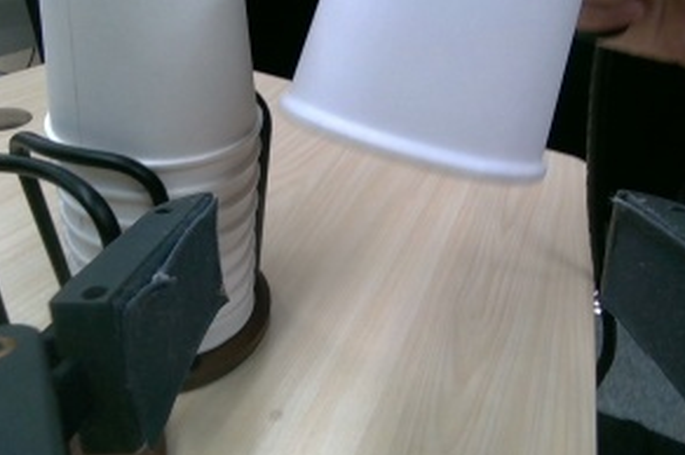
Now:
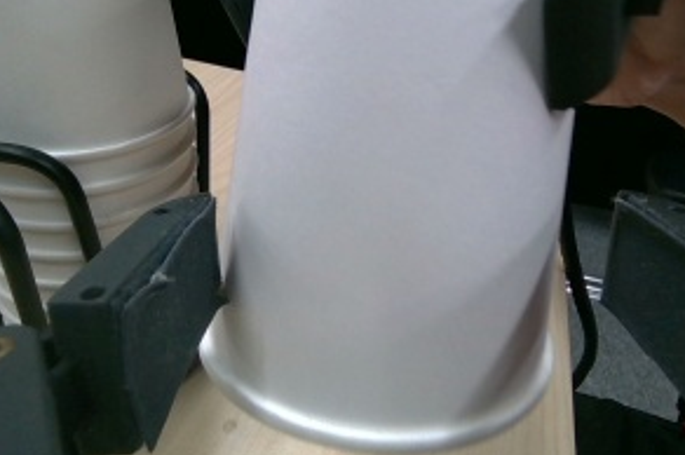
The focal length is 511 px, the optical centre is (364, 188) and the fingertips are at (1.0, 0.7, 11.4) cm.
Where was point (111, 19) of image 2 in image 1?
[202, 49]
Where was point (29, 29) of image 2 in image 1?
[136, 56]
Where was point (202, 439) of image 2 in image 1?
[252, 425]
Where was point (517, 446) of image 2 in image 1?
[542, 437]
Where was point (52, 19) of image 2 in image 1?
[156, 48]
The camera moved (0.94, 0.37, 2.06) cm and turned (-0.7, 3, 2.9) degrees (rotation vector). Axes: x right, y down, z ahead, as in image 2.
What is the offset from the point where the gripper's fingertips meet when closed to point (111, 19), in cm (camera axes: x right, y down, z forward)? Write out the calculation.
Match in image 1: (202, 49)
Lens distortion: small
With the camera's turn undone = (202, 49) rotated by (0.7, -3, -2.9) degrees = (164, 49)
Shift in x = 164 - 111 = 53 px
Pixels from centre = 164 - 364 = -200 px
Depth = (focal length * move right - pixels from centre * move ahead) / shift = (511 * 0.94 - (-200) * 2.06) / 53 = (480.34 - (-412)) / 53 = 892.34 / 53 = 16.8 cm
Right of the camera = (x - centre x) * depth / focal length = (111 - 364) * 16.8 / 511 = -8.3 cm
Down from the camera = (y - centre y) * depth / focal length = (19 - 188) * 16.8 / 511 = -5.6 cm
Offset = (right, down, depth) - fingertips = (-8.3, -5.6, 16.8) - (1.0, 0.7, 11.4) = (-9.3, -6.3, 5.4) cm
Is that point where the fingertips would close? no
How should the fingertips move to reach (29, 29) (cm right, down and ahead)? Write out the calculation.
Match in image 1: (136, 56)
Lens distortion: small
With the camera's turn undone = (136, 56) rotated by (0.7, -3, -2.9) degrees = (96, 59)
Shift in x = 96 - 29 = 67 px
Pixels from centre = 96 - 364 = -268 px
Depth = (focal length * move right - pixels from centre * move ahead) / shift = (511 * 0.94 - (-268) * 2.06) / 67 = (480.34 - (-552.08)) / 67 = 1032.42 / 67 = 15.4 cm
Right of the camera = (x - centre x) * depth / focal length = (29 - 364) * 15.4 / 511 = -10.1 cm
Down from the camera = (y - centre y) * depth / focal length = (29 - 188) * 15.4 / 511 = -4.8 cm
Offset = (right, down, depth) - fingertips = (-10.1, -4.8, 15.4) - (1.0, 0.7, 11.4) = (-11.1, -5.5, 4.0) cm
Is that point where the fingertips would close? no
